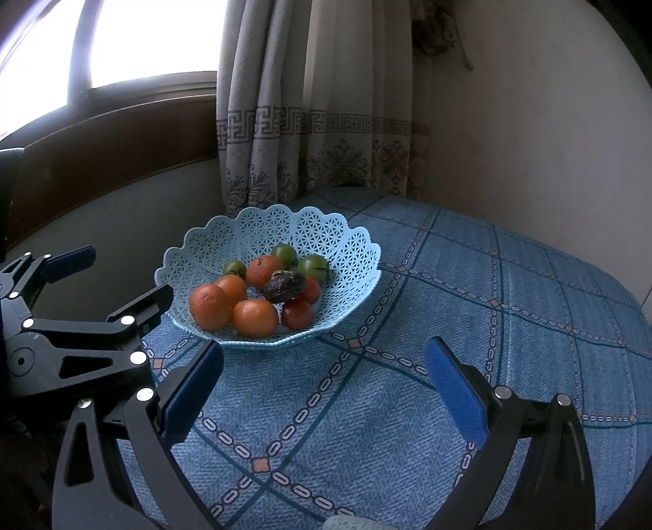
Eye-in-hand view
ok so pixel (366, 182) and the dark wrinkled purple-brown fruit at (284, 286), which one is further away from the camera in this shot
Pixel (366, 182)
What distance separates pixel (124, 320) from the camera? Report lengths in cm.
9.1cm
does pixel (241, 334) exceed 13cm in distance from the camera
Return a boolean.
True
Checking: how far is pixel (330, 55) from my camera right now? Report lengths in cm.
38.7cm
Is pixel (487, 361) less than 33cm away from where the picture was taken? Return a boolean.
True
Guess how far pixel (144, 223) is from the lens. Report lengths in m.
0.303m
